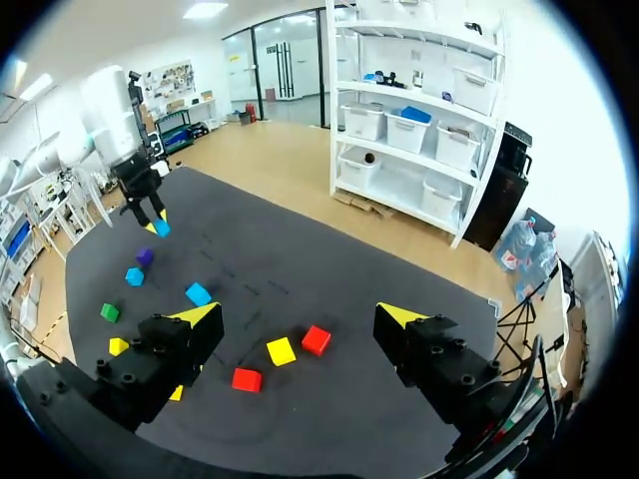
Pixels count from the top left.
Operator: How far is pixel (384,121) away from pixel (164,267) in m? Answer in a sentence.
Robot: That's roughly 1.459 m.
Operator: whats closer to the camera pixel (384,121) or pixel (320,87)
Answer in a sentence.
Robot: It's pixel (384,121).
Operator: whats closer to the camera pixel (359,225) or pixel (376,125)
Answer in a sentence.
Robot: The closer one is pixel (376,125).
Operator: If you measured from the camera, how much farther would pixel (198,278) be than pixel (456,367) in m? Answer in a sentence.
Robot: Pixel (198,278) sits 0.330 m further back.
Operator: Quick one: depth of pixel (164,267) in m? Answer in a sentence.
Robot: I'd estimate 0.395 m.
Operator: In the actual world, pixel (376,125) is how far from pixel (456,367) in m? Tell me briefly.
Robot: Roughly 1.430 m.
